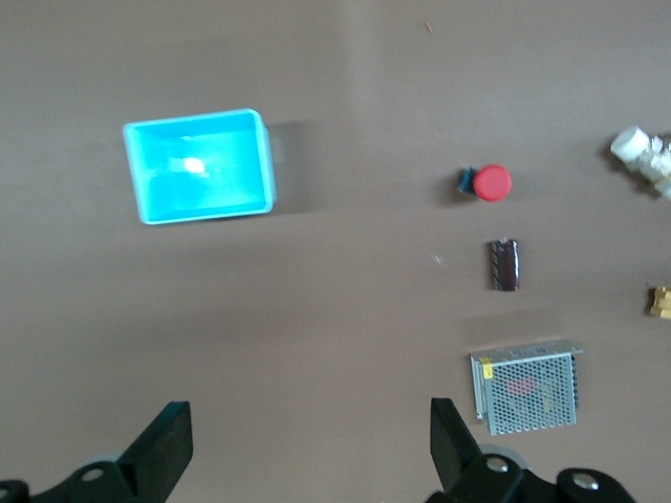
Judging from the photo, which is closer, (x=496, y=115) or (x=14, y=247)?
(x=496, y=115)

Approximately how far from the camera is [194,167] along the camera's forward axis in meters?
0.507

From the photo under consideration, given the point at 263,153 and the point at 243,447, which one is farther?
the point at 243,447

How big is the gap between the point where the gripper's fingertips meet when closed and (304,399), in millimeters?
418

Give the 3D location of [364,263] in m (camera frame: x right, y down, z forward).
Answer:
(0.033, 0.010, 0.521)

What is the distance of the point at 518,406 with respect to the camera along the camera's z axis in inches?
20.46

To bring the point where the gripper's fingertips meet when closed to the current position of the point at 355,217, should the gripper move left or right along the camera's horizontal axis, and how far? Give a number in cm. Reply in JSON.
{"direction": "right", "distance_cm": 3.2}

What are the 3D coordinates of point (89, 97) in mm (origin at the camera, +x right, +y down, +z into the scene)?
(-306, -194, 495)

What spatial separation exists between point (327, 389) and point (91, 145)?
438 millimetres

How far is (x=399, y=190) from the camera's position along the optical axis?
0.503 metres

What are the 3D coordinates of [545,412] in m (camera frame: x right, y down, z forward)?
(0.267, 0.202, 0.521)

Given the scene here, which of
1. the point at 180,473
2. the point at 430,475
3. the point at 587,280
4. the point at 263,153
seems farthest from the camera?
the point at 430,475

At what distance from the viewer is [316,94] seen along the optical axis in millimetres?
486

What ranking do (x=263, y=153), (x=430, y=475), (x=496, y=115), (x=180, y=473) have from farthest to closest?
(x=430, y=475) > (x=496, y=115) > (x=263, y=153) > (x=180, y=473)

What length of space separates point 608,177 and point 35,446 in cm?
85.9

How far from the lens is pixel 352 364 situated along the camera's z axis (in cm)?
54.6

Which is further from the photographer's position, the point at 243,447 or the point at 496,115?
the point at 243,447

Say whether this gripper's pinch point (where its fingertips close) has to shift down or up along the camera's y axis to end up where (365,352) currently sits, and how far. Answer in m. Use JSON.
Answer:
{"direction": "down", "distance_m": 0.067}

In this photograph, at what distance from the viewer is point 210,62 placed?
48.3 cm

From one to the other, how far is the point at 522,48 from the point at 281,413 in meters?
0.553

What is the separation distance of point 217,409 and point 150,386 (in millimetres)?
98

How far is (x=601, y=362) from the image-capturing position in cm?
53.4

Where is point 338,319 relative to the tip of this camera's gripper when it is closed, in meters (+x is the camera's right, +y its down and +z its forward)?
(0.009, 0.021, 0.371)

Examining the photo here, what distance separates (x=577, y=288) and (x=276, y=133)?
1.404ft

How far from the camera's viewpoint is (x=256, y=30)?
474mm

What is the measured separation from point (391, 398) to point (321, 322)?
144 mm

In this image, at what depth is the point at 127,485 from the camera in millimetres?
100
